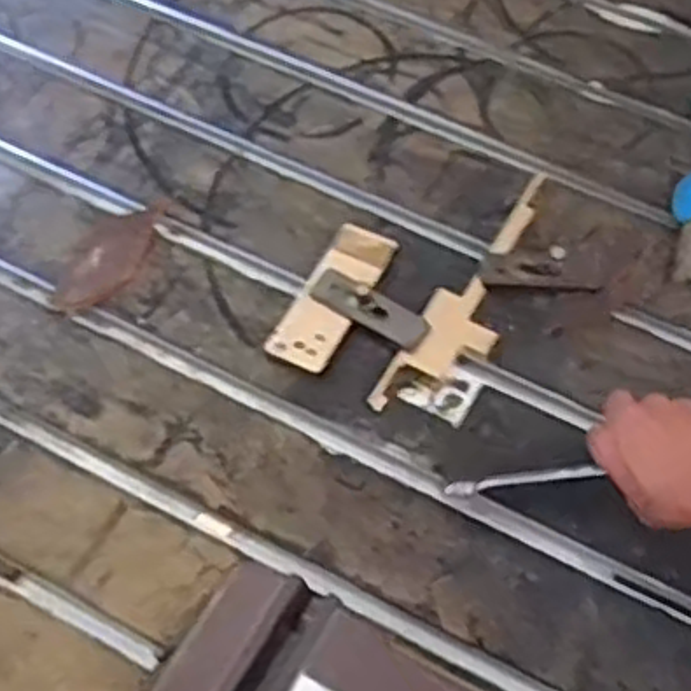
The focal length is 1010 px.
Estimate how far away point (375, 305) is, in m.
0.790
